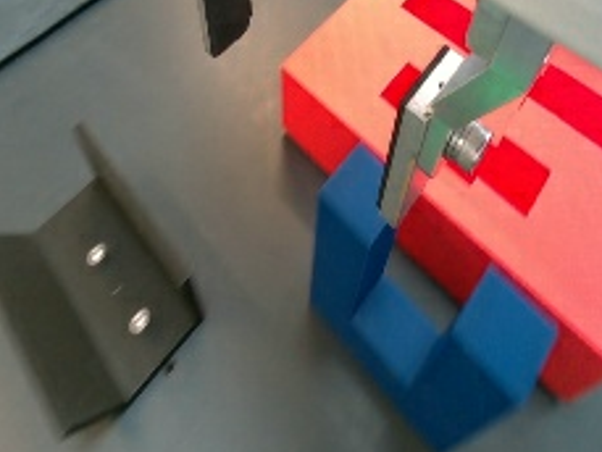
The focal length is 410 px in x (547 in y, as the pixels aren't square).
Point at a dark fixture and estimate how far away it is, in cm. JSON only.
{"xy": [90, 290], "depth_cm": 26.7}
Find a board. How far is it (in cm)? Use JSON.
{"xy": [350, 80], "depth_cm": 27.8}
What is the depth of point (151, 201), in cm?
30.4
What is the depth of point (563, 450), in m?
0.229
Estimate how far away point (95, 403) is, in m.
0.224
